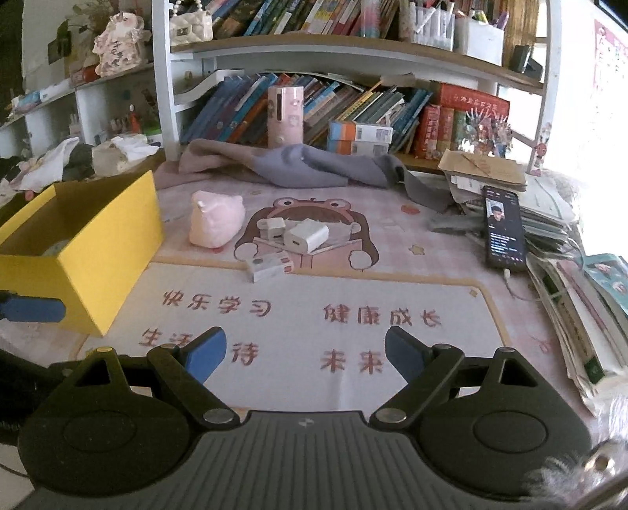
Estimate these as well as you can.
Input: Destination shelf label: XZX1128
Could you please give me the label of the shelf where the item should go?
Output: XZX1128
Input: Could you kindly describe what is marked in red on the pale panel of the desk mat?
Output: Chinese characters
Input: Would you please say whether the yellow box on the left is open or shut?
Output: Open
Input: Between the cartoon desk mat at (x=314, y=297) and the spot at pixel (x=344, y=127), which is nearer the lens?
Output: cartoon desk mat at (x=314, y=297)
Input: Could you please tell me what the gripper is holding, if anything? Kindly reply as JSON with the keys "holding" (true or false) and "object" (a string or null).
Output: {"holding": false, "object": null}
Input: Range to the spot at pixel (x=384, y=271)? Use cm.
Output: 39.0
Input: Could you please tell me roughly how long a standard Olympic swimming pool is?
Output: A standard Olympic swimming pool is 50 metres long.
